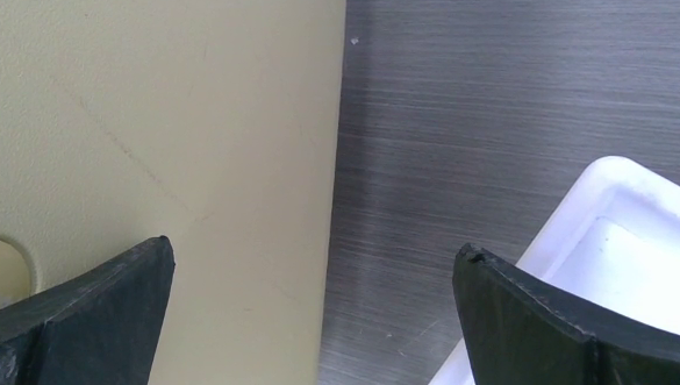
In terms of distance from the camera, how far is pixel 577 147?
0.407 m

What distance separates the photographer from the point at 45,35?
115 millimetres

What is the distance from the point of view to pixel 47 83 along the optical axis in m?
0.116

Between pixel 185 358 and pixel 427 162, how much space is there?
0.318m

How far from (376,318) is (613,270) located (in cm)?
26.7

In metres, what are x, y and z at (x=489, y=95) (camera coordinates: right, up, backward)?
(0.129, 0.084, -0.440)

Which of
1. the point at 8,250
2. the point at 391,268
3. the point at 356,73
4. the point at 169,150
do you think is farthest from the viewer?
the point at 356,73

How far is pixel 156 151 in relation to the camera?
0.506 ft

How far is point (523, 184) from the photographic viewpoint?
41.8cm

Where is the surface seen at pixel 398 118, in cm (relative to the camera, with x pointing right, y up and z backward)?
(5.3, 6.9, -46.8)

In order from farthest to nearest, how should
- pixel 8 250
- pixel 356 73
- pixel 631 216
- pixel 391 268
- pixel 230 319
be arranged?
pixel 356 73 > pixel 391 268 > pixel 230 319 > pixel 631 216 > pixel 8 250

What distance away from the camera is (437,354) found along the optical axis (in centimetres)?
42.3

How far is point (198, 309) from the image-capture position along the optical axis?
180mm

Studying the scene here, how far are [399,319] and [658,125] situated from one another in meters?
0.255

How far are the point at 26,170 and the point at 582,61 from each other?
0.419 meters

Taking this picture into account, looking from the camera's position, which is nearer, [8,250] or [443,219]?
[8,250]

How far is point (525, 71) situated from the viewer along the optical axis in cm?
43.1

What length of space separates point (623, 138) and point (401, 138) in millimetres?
178

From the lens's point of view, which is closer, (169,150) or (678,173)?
(169,150)

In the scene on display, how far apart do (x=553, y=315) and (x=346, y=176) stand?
393 millimetres

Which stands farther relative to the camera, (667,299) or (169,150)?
(667,299)

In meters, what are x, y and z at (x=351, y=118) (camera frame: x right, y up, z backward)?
(0.011, 0.072, -0.486)

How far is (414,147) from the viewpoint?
45.8 centimetres
